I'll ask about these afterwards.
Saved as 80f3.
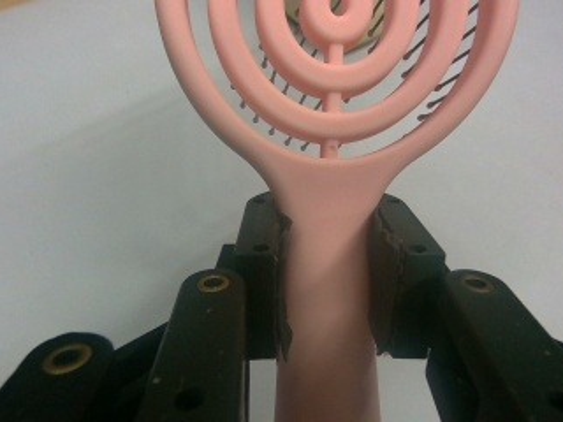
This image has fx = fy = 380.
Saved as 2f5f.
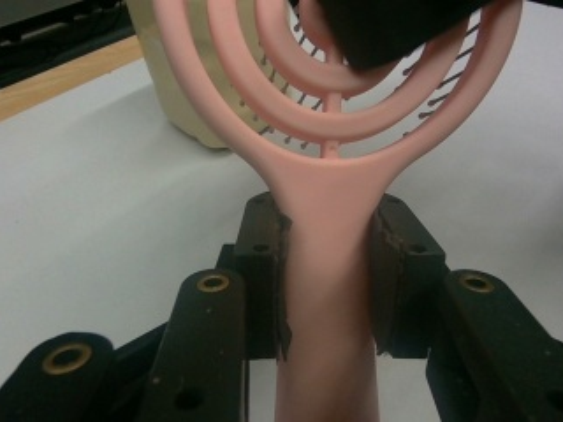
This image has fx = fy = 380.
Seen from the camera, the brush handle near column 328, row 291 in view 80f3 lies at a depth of 9.1 centimetres.
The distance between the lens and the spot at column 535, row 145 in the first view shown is 23.3 centimetres.
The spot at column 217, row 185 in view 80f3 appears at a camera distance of 20.8 centimetres.
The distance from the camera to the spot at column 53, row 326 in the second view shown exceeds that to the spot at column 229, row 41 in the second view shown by 12.2 centimetres.
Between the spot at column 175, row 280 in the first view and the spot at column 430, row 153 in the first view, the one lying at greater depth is the spot at column 430, row 153 in the first view.
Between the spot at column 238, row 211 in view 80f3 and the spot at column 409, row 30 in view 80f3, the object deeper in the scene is the spot at column 238, row 211 in view 80f3.
